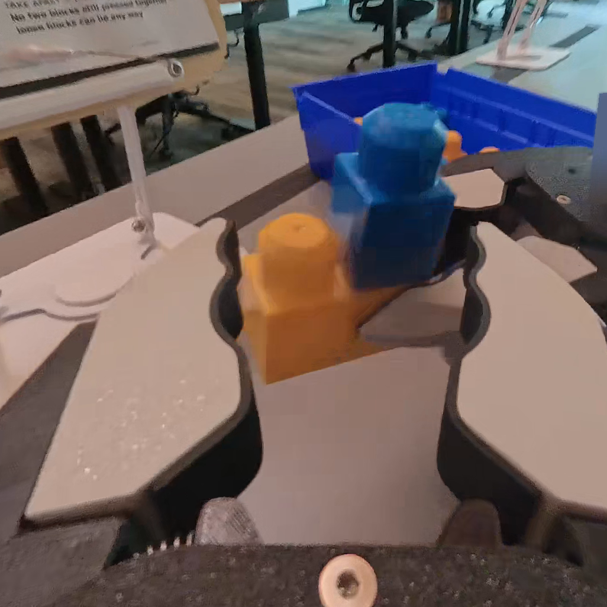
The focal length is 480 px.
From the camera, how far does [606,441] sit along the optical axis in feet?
0.22

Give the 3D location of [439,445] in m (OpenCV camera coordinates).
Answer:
(0.023, 0.023, 0.079)

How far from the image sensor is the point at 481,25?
4295 millimetres

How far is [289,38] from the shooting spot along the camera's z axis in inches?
185.66

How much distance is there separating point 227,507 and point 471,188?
0.595 feet

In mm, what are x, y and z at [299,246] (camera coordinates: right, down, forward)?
(0, -19, 148)

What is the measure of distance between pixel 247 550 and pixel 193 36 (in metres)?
0.41

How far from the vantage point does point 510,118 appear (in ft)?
1.65

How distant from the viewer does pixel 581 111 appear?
42.6 cm

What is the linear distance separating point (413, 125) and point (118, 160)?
2.63 m

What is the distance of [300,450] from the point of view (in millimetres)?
295

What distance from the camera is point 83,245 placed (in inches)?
19.15

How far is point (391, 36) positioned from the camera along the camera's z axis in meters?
3.12

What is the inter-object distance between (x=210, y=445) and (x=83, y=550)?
1.8cm

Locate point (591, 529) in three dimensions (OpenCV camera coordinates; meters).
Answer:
(0.036, 0.027, 0.058)

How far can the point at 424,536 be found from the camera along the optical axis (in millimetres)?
249
